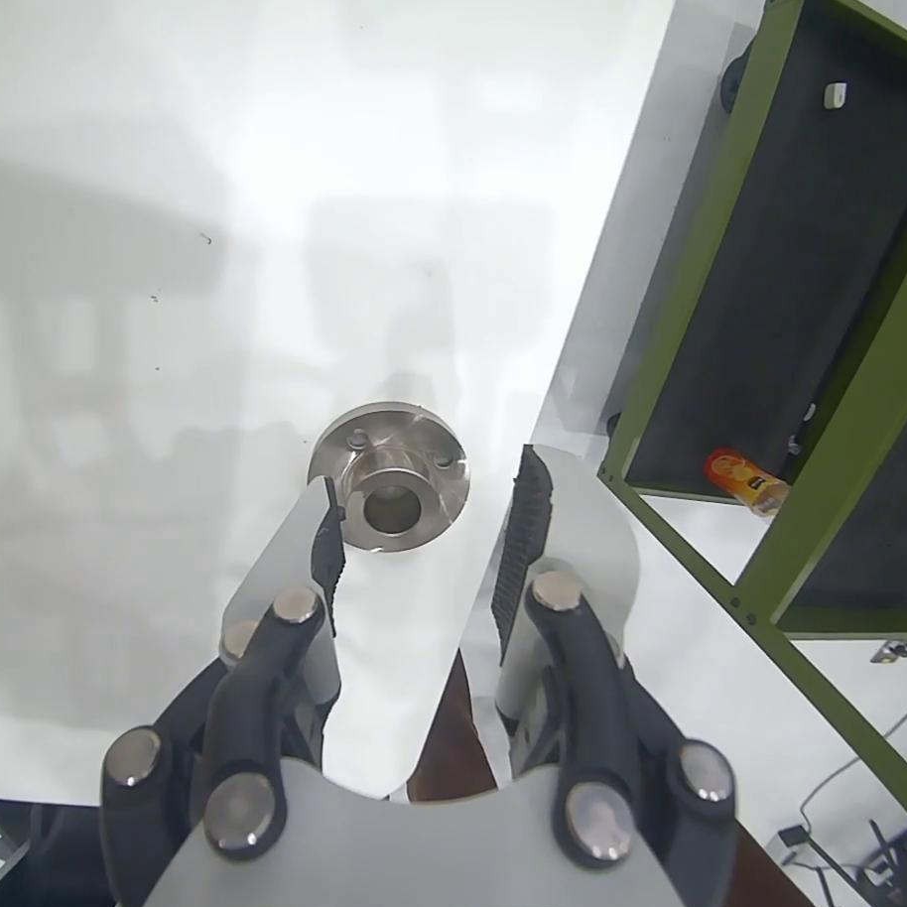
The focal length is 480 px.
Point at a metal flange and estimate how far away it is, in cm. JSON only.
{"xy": [388, 488], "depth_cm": 15.3}
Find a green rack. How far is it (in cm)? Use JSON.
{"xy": [808, 379], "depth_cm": 70.9}
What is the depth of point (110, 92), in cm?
10.8
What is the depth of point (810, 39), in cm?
49.2
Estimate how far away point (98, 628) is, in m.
0.19
